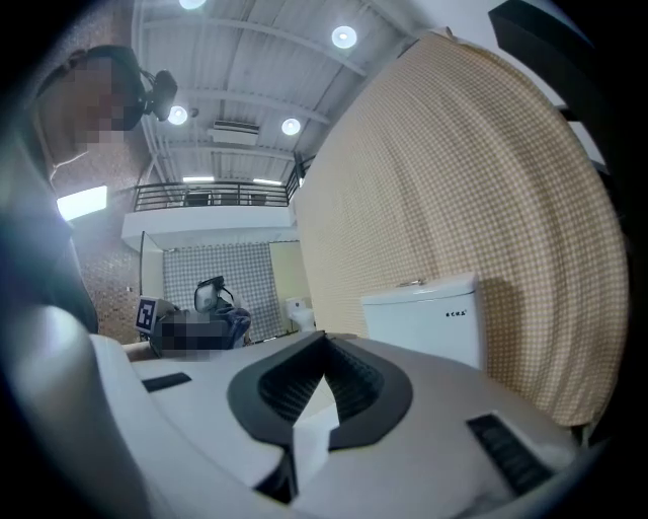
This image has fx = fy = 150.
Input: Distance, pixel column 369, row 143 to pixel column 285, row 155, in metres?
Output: I get 3.850 m.
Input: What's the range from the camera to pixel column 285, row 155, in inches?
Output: Roughly 140.0 in from the viewpoint.
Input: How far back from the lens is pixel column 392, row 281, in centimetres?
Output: About 63.1 cm.
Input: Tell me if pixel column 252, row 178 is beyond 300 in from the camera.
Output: no
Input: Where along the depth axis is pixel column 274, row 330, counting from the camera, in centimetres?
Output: Maybe 220.3 cm.
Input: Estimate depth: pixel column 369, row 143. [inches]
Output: Close to 25.1 in.
